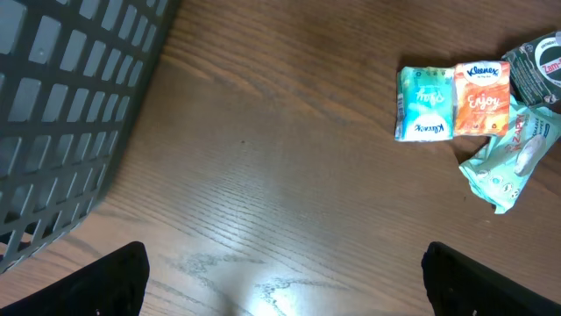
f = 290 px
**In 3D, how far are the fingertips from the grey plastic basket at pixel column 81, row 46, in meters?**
0.19

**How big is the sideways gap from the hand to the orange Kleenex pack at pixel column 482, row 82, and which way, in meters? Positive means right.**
0.20

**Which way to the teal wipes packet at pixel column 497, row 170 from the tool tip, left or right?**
right

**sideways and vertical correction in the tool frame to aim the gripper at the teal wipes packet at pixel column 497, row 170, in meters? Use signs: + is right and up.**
[0.22, -0.06]

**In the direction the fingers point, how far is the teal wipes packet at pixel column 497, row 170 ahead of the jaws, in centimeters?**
18

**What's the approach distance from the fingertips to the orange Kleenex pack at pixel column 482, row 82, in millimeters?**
215

